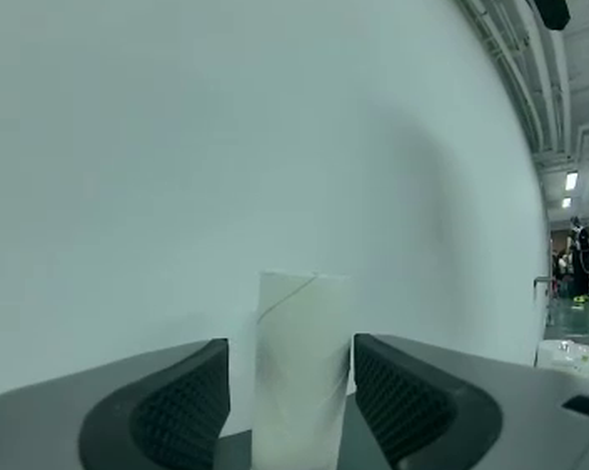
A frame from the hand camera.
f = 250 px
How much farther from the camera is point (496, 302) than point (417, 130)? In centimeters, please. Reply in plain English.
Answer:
Point (496, 302) sits 15.1 centimetres further back.
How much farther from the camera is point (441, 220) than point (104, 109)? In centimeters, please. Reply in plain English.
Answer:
Point (441, 220) sits 20.0 centimetres further back.
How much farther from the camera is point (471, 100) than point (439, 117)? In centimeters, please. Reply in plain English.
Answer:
Point (471, 100) sits 12.5 centimetres further back.
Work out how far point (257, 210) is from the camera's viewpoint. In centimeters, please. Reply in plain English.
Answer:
14.8 centimetres.
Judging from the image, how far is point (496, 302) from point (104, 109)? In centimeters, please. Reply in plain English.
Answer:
~64.1 centimetres
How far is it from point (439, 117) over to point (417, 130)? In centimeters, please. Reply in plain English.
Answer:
Close to 9.5 centimetres.
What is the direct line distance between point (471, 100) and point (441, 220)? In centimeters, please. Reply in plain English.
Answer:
Around 38.4 centimetres.
